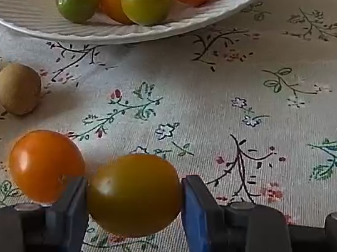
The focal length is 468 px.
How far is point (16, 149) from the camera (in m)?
0.199
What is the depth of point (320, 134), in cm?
21.8
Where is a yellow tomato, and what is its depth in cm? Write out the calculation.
Position in the image: (135, 194)
Edges: (128, 155), (140, 237)
Span in the image = √((140 - 128)² + (237 - 155)²) = 83 px
Actual span ≈ 2.6 cm
Depth = focal length · actual span / span in the image = 468 · 2.6 / 83 = 14.7 cm
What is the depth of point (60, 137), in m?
0.198
